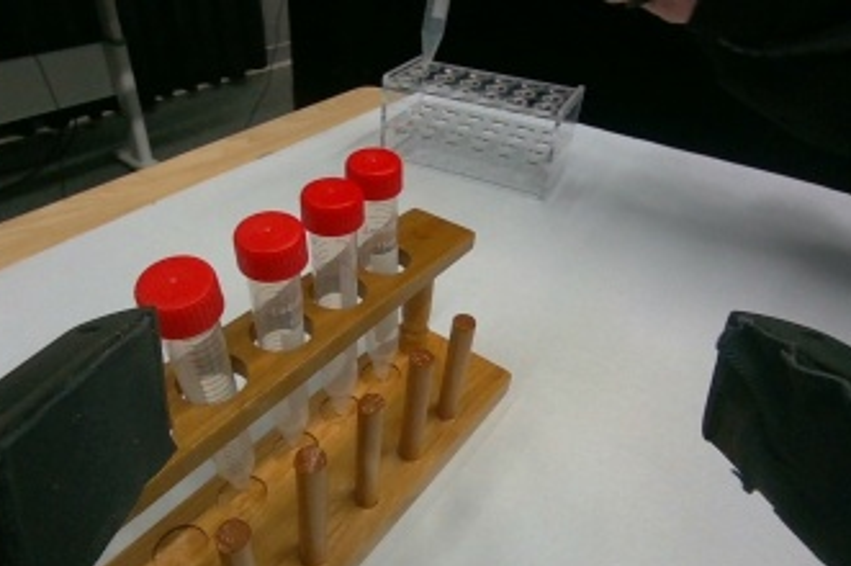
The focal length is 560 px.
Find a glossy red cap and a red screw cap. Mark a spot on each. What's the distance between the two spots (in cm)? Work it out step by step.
Glossy red cap: pixel (332, 196), depth ≈ 17.9 cm
Red screw cap: pixel (176, 289), depth ≈ 14.3 cm
Gap across the image ≈ 4.8 cm
Depth gap = 17.9 − 14.3 = 3.6 cm
Straight-line distance = √(gap across the image² + depth gap²) = √(4.8² + 3.6²) = 6.0 cm
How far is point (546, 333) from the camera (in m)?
0.335
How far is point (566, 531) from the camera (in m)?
0.235
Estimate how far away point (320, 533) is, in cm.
18.9
